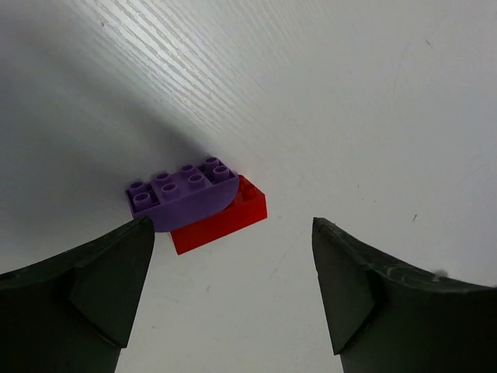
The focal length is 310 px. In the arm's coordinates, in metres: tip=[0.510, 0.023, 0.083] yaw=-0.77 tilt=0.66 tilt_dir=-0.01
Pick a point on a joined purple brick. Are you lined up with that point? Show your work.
Joined purple brick: pixel (176, 200)
Where the gripper would land, going straight down: (204, 196)
Offset right in the picture ≈ -0.016 m
Offset up in the picture ≈ 0.001 m
Picture right, in the arm's axes = (cos(yaw), sin(yaw)) = (cos(-0.77), sin(-0.77)) = (0.718, -0.696)
Picture up, in the arm's axes = (-sin(yaw), cos(yaw)) = (0.696, 0.718)
Move = offset right * picture right + offset up * picture up = -0.016 * (0.718, -0.696) + 0.001 * (0.696, 0.718) = (-0.011, 0.012) m
Goal = tip + move = (0.510, 0.023) + (-0.011, 0.012) = (0.499, 0.035) m
Length of the move = sqrt((-0.011)^2 + 0.012^2) = 0.016 m
Lined up (within 0.02 m)? 0.016 < 0.02, so yes
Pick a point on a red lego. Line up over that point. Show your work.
Red lego: pixel (247, 210)
Where the gripper would land, going straight down: (204, 196)
Offset right in the picture ≈ 0.029 m
Offset up in the picture ≈ -0.017 m
Picture right, in the arm's axes = (cos(yaw), sin(yaw)) = (cos(-0.77), sin(-0.77)) = (0.718, -0.696)
Picture up, in the arm's axes = (-sin(yaw), cos(yaw)) = (0.696, 0.718)
Move = offset right * picture right + offset up * picture up = 0.029 * (0.718, -0.696) + (-0.017) * (0.696, 0.718) = (0.009, -0.032) m
Goal = tip + move = (0.510, 0.023) + (0.009, -0.032) = (0.519, -0.009) m
Length of the move = sqrt(0.009^2 + (-0.032)^2) = 0.033 m
Already lined up (within 0.02 m)? 0.033 >= 0.02, so no
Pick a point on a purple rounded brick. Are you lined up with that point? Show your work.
Purple rounded brick: pixel (142, 201)
Where the gripper would land, going straight down: (204, 196)
Offset right in the picture ≈ -0.033 m
Offset up in the picture ≈ 0.001 m
Picture right, in the arm's axes = (cos(yaw), sin(yaw)) = (cos(-0.77), sin(-0.77)) = (0.718, -0.696)
Picture up, in the arm's axes = (-sin(yaw), cos(yaw)) = (0.696, 0.718)
Move = offset right * picture right + offset up * picture up = -0.033 * (0.718, -0.696) + 0.001 * (0.696, 0.718) = (-0.023, 0.024) m
Goal = tip + move = (0.510, 0.023) + (-0.023, 0.024) = (0.487, 0.047) m
Length of the move = sqrt((-0.023)^2 + 0.024^2) = 0.033 m
Lined up (within 0.02 m)? 0.033 >= 0.02, so no
